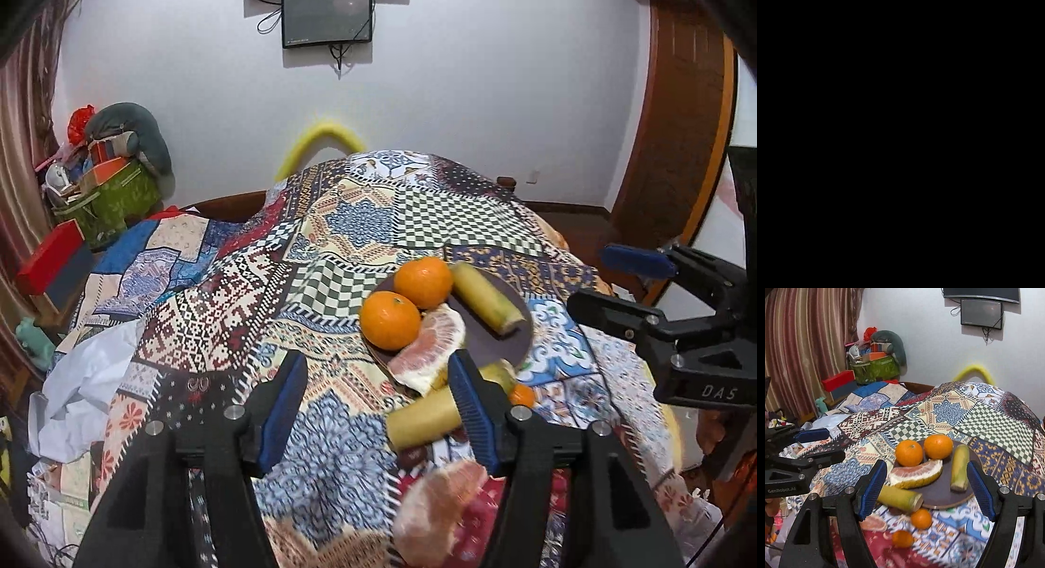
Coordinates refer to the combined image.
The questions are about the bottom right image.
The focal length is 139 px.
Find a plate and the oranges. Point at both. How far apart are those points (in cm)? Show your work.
Plate: at (948, 498), depth: about 23.6 cm
Oranges: at (938, 446), depth: about 29.8 cm
Difference across the image: about 9.3 cm
Depth difference = 29.8 - 23.6 = 6.2 cm
Total distance = sqrt(difference across the image^2 + depth difference^2) = sqrt(9.3^2 + 6.2^2) = 11.2 cm
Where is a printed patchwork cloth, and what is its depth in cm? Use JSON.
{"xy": [992, 423], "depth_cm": 45.0}
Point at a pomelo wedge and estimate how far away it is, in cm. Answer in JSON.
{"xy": [916, 475], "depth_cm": 25.6}
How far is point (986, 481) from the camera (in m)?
0.082
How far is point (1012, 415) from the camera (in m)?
0.475
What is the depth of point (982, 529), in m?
0.180
